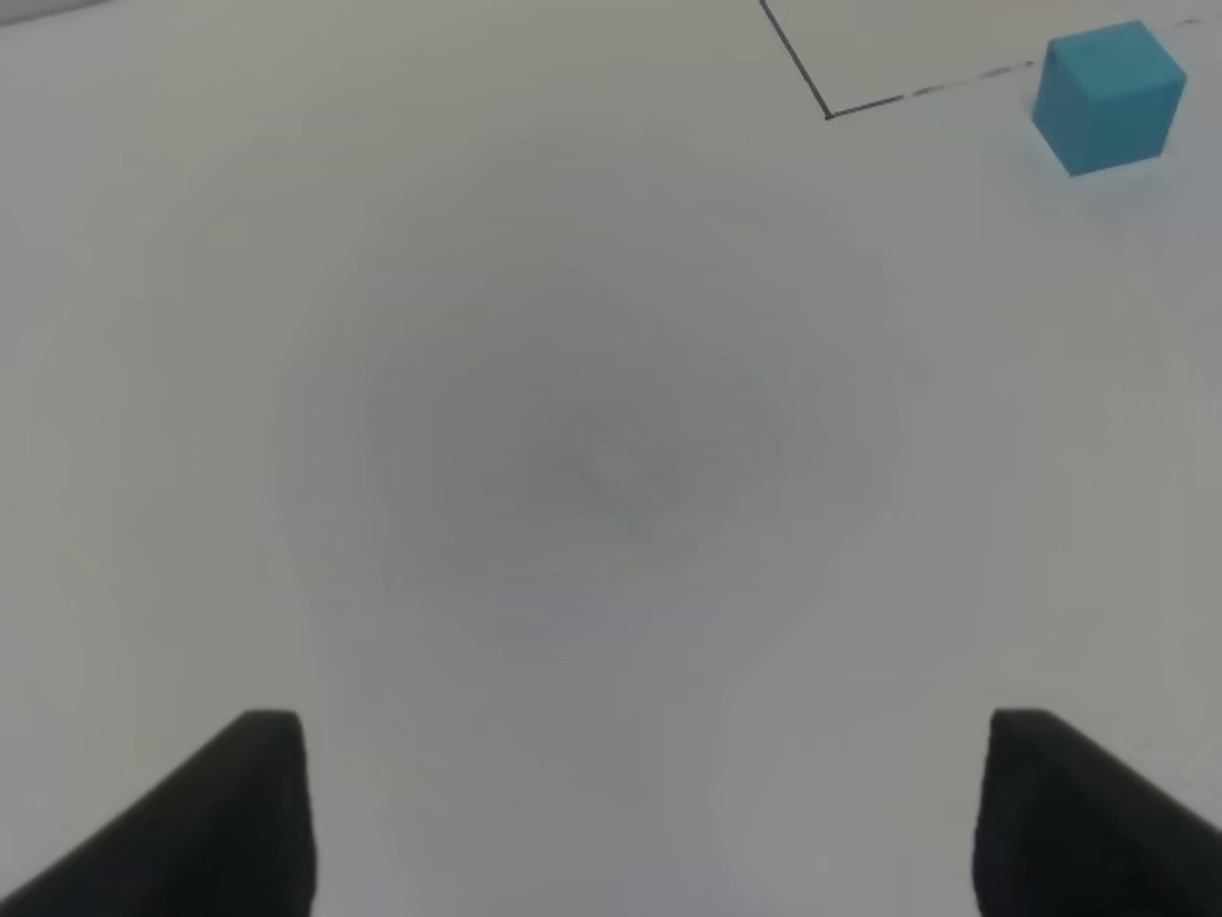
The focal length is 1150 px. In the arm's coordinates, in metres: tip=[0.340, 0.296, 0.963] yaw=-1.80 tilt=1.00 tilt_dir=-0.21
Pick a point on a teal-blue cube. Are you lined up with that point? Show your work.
Teal-blue cube: pixel (1110, 85)
Going straight down, the gripper lands: below the image
Error right in the image ≈ 0.173 m
Error up in the image ≈ 0.306 m
Image right, in the arm's axes = (cos(yaw), sin(yaw)) = (cos(-1.80), sin(-1.80)) = (-0.227, -0.974)
Image up, in the arm's axes = (-sin(yaw), cos(yaw)) = (0.974, -0.227)
Move = error right × image right + error up × image up = 0.173 × (-0.227, -0.974) + 0.306 × (0.974, -0.227) = (0.259, -0.238) m
New position = tip + move = (0.340, 0.296) + (0.259, -0.238) = (0.599, 0.058) m
Length of the move = √(0.259² + (-0.238)²) = 0.352 m
Lined up (within 0.02 m)? 0.352 ≥ 0.02, so no
